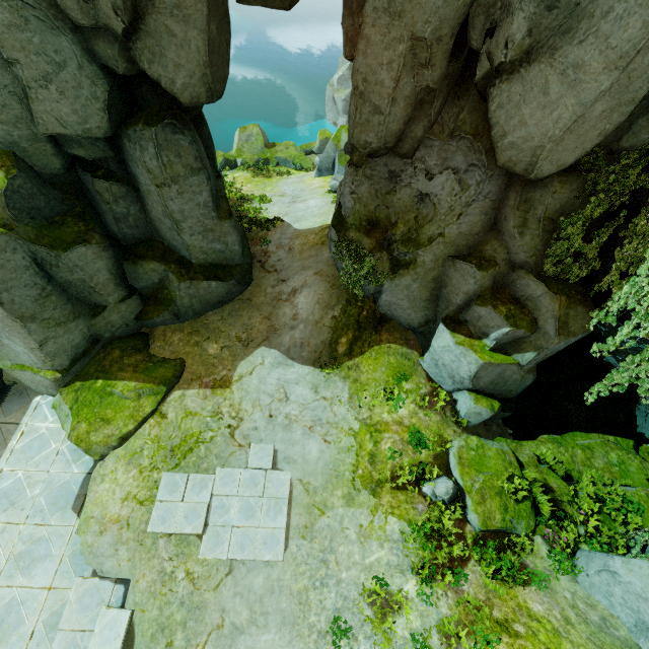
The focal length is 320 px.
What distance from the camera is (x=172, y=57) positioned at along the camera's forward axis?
827 cm

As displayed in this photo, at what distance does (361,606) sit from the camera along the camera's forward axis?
8.73 meters

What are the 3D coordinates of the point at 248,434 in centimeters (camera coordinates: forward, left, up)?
(1130, 263, -383)

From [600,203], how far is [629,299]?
2.82m

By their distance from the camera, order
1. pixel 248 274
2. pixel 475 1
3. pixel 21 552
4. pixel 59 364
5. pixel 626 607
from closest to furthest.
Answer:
pixel 475 1 → pixel 626 607 → pixel 21 552 → pixel 59 364 → pixel 248 274

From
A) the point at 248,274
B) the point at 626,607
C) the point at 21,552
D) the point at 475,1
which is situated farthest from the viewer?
the point at 248,274

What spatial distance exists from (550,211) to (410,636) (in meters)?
11.5

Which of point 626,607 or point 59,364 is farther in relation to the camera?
point 59,364

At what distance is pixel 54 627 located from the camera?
873 centimetres

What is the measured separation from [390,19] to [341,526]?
42.2ft

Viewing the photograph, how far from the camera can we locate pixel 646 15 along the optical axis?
5160mm

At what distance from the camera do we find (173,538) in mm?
9492

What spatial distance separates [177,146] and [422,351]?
10663 millimetres

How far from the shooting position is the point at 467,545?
9391 mm

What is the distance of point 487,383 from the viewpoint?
10.6 m

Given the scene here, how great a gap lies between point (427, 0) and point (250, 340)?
36.3 feet

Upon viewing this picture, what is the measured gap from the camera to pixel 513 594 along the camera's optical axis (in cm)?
842

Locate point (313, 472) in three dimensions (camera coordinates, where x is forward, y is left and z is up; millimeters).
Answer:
(10789, 354, -4906)

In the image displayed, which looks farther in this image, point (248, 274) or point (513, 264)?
point (248, 274)

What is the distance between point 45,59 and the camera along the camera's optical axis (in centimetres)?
765

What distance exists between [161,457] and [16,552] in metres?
4.50

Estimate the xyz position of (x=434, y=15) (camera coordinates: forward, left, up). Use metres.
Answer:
(6.12, -2.08, 5.83)

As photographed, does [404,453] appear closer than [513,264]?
No
